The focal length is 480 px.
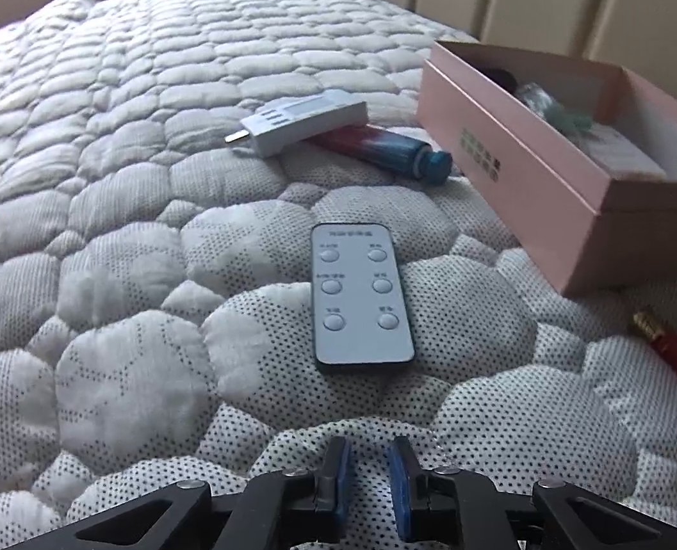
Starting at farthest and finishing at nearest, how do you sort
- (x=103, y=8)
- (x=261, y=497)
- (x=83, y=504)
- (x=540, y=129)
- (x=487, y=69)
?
(x=103, y=8), (x=487, y=69), (x=540, y=129), (x=83, y=504), (x=261, y=497)

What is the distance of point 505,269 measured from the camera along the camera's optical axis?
23.8cm

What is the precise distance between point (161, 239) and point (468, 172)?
0.192 meters

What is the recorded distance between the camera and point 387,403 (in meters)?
0.178

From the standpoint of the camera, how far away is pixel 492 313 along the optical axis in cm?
21.2

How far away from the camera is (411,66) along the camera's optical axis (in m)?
0.486

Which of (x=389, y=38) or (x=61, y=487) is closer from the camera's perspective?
(x=61, y=487)

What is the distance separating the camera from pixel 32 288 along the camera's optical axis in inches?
8.48

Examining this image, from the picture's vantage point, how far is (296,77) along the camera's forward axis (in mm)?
432

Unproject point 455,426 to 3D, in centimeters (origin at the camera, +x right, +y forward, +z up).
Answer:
(4.3, 16.8, -5.5)

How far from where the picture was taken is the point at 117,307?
21.0 centimetres

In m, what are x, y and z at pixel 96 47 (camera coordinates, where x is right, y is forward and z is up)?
(-0.350, 0.577, 0.341)

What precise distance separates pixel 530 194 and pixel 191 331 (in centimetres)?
18.0

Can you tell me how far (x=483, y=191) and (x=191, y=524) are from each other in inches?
10.15

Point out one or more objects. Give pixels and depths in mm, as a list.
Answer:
- white gadget (305, 121): 303 mm
- grey remote (359, 293): 214 mm
- open pink box (522, 169): 241 mm

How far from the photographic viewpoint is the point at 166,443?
6.34 inches

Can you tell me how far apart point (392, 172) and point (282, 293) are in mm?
129

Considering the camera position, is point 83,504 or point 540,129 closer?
point 83,504
